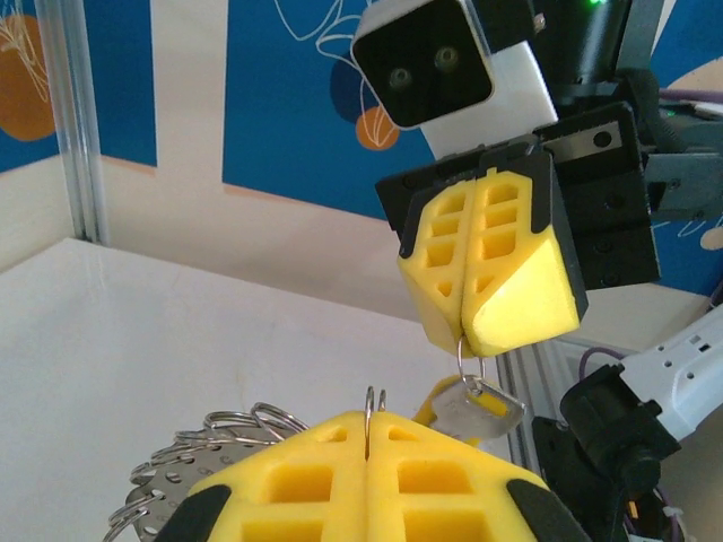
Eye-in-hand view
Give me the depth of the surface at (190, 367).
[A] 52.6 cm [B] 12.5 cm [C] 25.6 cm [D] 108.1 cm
A
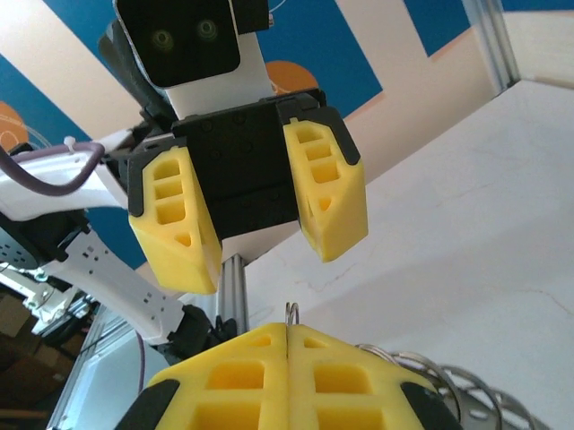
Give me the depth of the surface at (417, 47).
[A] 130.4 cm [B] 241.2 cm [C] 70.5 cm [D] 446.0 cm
C
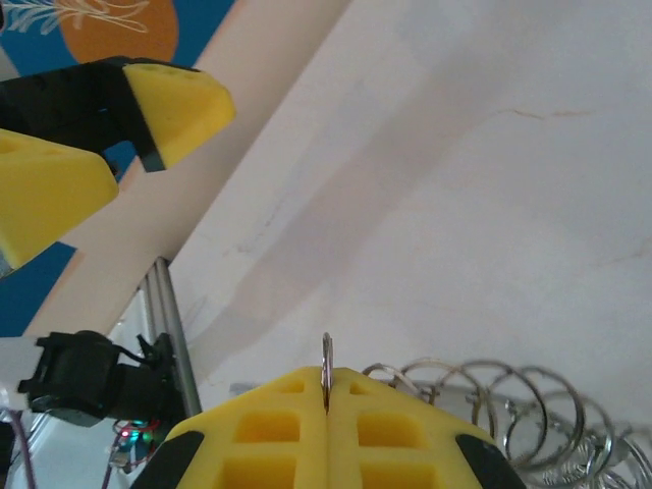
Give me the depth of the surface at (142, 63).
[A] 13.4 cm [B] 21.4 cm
B
